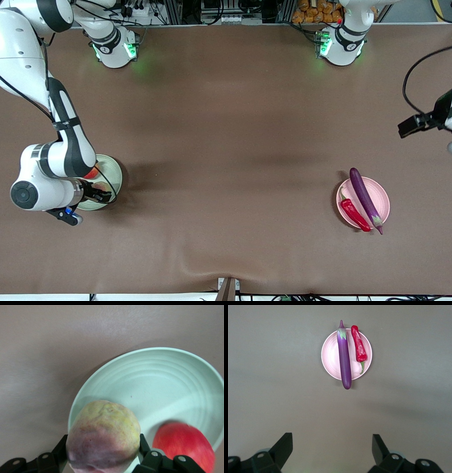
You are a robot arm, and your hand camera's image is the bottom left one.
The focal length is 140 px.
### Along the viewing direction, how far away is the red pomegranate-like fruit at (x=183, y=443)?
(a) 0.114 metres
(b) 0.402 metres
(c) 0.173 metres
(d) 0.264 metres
c

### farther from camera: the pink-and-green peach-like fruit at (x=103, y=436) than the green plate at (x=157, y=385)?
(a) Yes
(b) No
b

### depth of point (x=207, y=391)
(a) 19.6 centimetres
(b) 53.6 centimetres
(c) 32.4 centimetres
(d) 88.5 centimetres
a

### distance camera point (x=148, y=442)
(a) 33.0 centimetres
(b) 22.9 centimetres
b

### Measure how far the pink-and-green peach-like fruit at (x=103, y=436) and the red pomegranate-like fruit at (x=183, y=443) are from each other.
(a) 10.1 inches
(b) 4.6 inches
b

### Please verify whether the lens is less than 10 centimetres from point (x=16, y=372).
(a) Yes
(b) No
b

